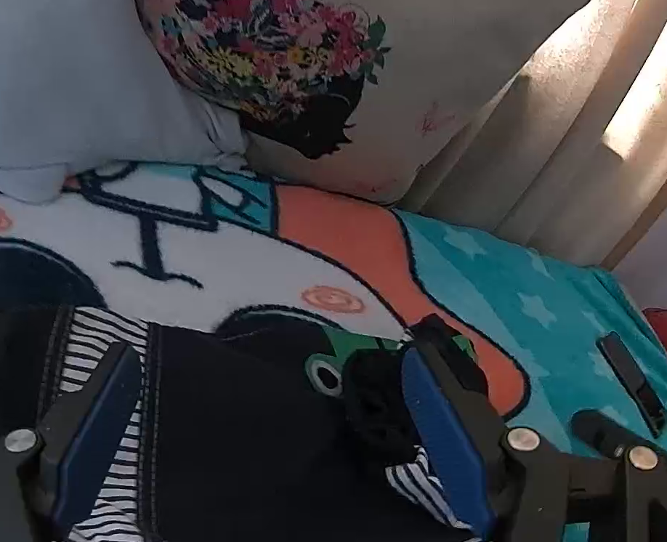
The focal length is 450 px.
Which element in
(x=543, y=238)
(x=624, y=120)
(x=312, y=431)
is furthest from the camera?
(x=543, y=238)

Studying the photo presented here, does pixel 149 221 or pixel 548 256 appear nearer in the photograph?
pixel 149 221

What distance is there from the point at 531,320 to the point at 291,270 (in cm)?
27.9

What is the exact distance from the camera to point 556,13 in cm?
27.4

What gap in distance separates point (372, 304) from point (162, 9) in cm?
26.6

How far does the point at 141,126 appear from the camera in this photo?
286 millimetres

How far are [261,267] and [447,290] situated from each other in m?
0.184

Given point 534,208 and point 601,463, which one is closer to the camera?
point 601,463

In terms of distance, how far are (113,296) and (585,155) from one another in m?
0.575

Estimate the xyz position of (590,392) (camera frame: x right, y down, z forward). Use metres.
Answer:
(0.276, 0.133, 0.407)

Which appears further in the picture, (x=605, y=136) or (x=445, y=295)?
(x=605, y=136)

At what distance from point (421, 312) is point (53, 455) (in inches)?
12.84

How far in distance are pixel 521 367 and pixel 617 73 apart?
0.377m

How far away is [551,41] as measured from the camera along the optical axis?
1.298ft

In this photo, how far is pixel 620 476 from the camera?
0.070 meters

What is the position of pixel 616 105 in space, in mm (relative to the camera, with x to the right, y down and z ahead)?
(379, -201, 470)

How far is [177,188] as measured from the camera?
1.064 feet

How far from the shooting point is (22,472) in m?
0.060

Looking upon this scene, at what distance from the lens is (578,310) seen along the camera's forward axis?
1.746ft

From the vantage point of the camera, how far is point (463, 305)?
0.404 meters

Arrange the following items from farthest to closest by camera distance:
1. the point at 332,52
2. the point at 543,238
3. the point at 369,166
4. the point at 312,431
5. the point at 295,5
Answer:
the point at 543,238, the point at 369,166, the point at 332,52, the point at 295,5, the point at 312,431

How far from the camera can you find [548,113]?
447mm

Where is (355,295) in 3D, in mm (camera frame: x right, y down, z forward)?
(17, 18, 339)
